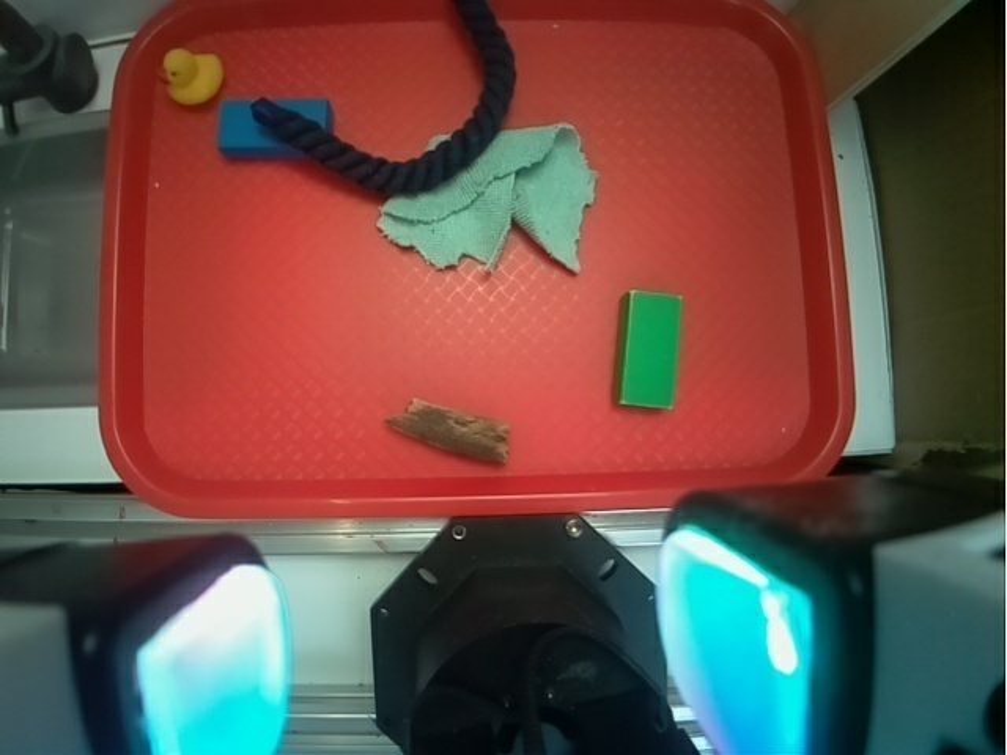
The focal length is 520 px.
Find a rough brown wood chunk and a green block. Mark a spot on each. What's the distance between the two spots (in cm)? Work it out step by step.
Rough brown wood chunk: at (453, 430), depth ~ 27.1 cm
Green block: at (649, 348), depth ~ 27.9 cm
Gap across the image ~ 11.3 cm
Depth gap = 27.9 - 27.1 = 0.8 cm
Distance = sqrt(gap across the image**2 + depth gap**2) = sqrt(11.3**2 + 0.8**2) = 11.3 cm
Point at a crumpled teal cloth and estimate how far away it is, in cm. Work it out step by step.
Location: (496, 195)
Edges: (416, 195), (594, 198)
Size in pixels = sqrt((594 - 416)**2 + (198 - 195)**2) = 178 px
Physical size ~ 9.9 cm
Depth = focal length * physical size / size in pixels = 520 * 9.9 / 178 = 28.9 cm
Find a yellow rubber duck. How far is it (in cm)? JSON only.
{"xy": [189, 74], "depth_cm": 27.1}
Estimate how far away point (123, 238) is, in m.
0.269
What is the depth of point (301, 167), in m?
0.287
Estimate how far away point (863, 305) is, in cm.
30.0
